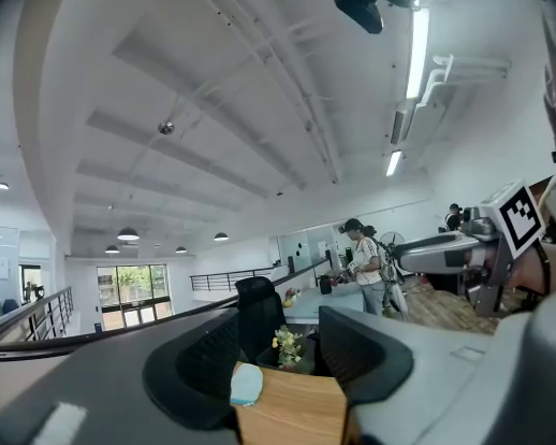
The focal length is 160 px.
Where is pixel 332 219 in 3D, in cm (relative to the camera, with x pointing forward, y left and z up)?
(531.1, -183.6, 10.1)

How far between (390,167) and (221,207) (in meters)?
5.521

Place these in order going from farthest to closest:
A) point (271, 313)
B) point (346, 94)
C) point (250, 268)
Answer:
point (250, 268) > point (346, 94) > point (271, 313)

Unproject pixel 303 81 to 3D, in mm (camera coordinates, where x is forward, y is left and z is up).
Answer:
(1794, -325, 1918)

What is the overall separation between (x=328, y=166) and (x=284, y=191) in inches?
90.54

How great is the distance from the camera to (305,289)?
2.147 m

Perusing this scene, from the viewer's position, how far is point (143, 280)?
16.797 feet

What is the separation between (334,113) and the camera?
2568mm

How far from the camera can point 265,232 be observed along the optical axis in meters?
6.090

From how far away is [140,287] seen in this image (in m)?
4.921

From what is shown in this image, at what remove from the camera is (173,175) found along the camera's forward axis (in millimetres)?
3823

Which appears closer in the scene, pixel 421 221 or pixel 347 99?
pixel 347 99

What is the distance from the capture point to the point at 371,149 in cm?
369.4

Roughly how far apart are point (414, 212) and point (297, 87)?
4.868 meters

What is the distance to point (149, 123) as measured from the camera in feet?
7.189

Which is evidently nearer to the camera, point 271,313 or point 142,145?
point 271,313

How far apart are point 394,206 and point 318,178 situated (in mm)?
2672

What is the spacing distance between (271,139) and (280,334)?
3.453 m

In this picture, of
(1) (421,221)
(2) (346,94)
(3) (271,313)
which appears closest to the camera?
(3) (271,313)

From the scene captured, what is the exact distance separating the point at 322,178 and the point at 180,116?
4434 mm

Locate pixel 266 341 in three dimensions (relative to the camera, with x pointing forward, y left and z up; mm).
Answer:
(925, 80, -793)

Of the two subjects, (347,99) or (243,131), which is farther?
(243,131)

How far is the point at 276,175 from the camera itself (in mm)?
4973
